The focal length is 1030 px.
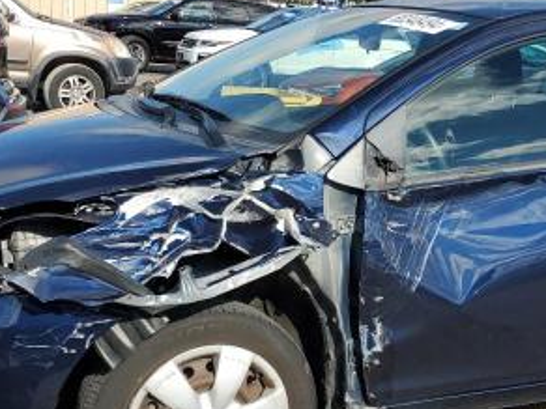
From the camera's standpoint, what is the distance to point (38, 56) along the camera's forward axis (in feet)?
38.5

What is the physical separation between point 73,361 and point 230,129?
3.44 ft

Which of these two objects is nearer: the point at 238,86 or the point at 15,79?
the point at 238,86

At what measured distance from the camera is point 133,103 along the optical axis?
416cm

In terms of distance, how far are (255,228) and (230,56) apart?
154 cm

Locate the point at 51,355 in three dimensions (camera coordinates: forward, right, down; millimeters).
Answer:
(2865, -596, 412)

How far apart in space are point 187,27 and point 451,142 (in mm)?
17845

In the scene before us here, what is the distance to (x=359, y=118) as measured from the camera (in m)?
3.29

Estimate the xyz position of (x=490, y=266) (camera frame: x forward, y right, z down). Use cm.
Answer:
(329, 70, 20)

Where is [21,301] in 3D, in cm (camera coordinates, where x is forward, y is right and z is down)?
(290, -68, 27)

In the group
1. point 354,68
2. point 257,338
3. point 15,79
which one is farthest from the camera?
point 15,79

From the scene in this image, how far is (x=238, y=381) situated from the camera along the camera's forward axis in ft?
9.99

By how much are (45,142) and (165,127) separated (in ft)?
1.33

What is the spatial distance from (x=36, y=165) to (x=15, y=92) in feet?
13.5

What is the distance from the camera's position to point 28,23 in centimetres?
1172

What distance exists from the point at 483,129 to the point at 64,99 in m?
9.06

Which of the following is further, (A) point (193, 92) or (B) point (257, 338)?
(A) point (193, 92)

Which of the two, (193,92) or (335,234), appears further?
(193,92)

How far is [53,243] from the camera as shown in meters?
3.01

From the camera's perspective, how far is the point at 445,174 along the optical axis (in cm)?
332

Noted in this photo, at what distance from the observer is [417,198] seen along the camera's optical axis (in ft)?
10.6

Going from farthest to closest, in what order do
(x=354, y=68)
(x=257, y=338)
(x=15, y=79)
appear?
(x=15, y=79), (x=354, y=68), (x=257, y=338)

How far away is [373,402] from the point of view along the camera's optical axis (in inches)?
128
